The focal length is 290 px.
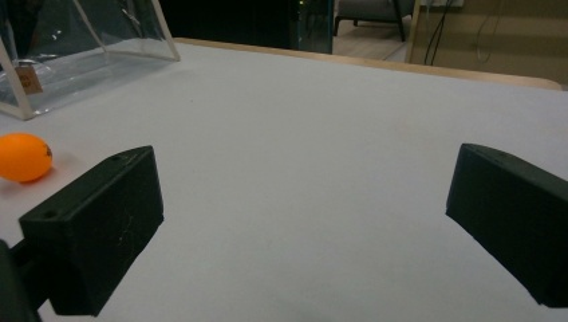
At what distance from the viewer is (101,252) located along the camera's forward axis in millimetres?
62

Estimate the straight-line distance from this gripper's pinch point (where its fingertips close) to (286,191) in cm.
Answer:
10.6

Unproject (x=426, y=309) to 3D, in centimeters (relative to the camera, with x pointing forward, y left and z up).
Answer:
(13.9, -6.9, -7.1)

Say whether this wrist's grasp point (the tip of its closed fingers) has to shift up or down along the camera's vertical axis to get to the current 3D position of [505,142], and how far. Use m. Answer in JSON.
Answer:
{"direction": "up", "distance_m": 0.022}

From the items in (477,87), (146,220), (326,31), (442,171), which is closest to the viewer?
(146,220)

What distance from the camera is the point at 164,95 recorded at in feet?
1.26

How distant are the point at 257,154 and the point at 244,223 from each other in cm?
7.9

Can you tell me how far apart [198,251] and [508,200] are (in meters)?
0.16

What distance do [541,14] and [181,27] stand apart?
1534mm

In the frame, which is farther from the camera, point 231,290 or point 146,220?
point 231,290

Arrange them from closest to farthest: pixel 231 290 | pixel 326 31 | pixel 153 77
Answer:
pixel 231 290, pixel 153 77, pixel 326 31

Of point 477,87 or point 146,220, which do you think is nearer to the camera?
point 146,220

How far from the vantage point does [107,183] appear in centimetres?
6.5

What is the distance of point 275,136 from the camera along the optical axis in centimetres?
28.1

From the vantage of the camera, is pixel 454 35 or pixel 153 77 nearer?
pixel 153 77

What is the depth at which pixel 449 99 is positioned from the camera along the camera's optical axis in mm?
320

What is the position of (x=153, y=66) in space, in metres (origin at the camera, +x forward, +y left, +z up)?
(0.494, 0.222, 0.161)

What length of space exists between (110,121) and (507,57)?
160.6cm

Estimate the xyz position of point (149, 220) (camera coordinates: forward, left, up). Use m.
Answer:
(0.080, 0.037, -0.017)

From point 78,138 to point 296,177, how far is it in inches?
9.39

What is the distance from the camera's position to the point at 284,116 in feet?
1.03

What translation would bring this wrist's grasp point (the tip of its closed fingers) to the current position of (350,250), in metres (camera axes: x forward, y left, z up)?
(0.058, -0.030, -0.046)

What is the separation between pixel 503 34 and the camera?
49.80 inches

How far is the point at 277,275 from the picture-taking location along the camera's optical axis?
16.0cm

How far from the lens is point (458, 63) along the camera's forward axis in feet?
4.55

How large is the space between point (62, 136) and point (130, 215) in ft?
1.02

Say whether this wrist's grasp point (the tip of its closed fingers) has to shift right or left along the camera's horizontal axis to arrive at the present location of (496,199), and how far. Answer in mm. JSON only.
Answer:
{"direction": "right", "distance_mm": 45}
